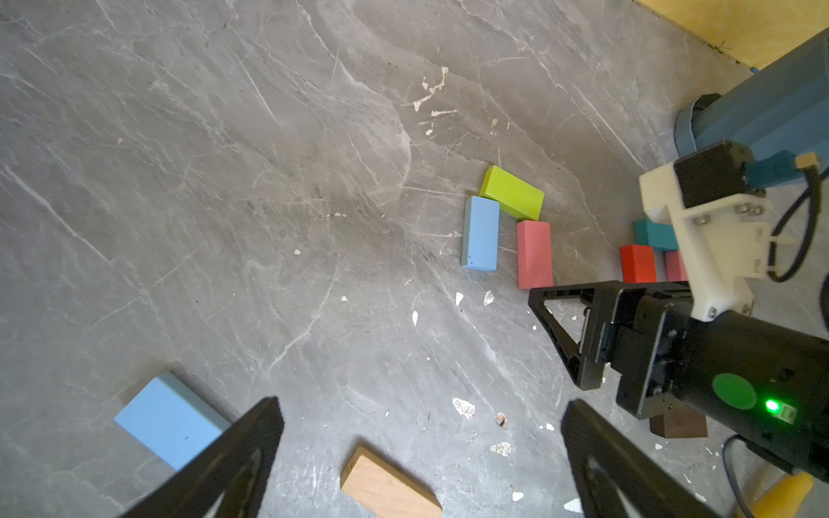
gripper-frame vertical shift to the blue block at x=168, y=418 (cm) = down: 7.7
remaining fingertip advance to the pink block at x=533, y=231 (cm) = 19.1
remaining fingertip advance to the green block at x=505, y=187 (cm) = 20.7
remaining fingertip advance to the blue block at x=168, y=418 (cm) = 5.3
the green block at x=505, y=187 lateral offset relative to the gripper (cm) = right: 8.4
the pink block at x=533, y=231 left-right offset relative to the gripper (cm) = right: 11.1
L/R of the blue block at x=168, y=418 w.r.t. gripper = left
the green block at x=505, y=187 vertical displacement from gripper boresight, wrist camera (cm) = up: 1.4
